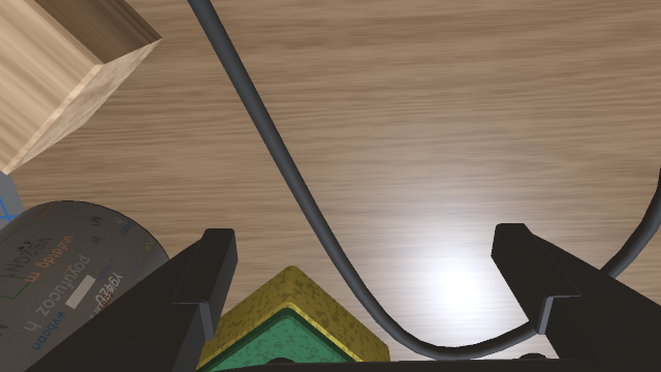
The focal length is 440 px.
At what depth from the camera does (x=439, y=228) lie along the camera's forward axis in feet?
0.611

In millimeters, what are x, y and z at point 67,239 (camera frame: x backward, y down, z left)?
(-154, 19, 92)

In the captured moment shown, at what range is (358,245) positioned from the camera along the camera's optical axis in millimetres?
190

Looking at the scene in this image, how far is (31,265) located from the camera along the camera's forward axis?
13.9 centimetres

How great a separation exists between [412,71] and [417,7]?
2.1 cm

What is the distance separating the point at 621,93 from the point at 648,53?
1.5 cm

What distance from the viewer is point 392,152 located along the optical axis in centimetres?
17.1

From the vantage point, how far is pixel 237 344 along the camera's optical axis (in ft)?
0.571

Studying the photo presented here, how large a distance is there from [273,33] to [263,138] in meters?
0.037

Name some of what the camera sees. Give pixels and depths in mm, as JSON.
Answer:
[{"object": "block", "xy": [61, 67], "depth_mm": 110}]

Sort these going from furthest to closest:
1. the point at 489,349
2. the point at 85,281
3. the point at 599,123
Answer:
the point at 489,349, the point at 599,123, the point at 85,281

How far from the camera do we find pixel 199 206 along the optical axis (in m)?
0.181

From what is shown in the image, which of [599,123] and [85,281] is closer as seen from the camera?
[85,281]

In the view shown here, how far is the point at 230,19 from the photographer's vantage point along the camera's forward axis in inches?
5.85

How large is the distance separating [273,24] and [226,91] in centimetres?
2.9

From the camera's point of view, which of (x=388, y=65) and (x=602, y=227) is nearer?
(x=388, y=65)

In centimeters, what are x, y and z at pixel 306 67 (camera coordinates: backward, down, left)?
(-15.6, -4.2, 0.9)

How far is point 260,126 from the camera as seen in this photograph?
15.9 centimetres
